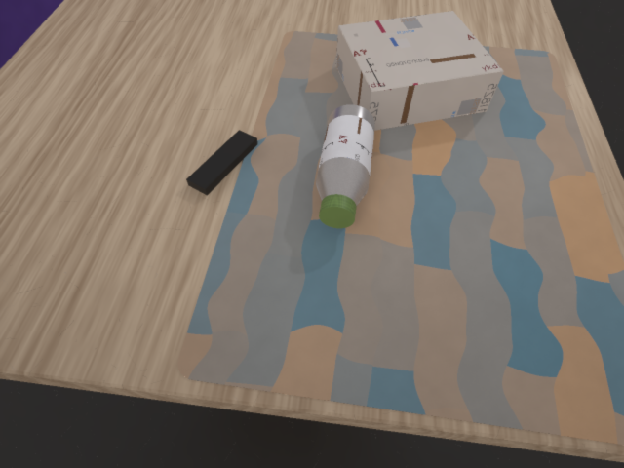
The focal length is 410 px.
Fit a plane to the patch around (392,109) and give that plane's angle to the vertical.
0 deg
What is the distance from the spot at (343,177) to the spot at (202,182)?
5 inches
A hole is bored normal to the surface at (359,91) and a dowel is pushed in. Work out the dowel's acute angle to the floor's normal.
90 deg
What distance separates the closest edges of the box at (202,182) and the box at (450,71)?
4 inches
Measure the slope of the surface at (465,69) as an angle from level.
0 deg
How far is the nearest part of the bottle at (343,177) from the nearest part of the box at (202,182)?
3 inches
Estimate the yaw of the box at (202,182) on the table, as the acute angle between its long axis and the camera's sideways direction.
58 deg
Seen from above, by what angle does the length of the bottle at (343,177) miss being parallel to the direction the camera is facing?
9 deg
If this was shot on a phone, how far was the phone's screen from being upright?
56 deg
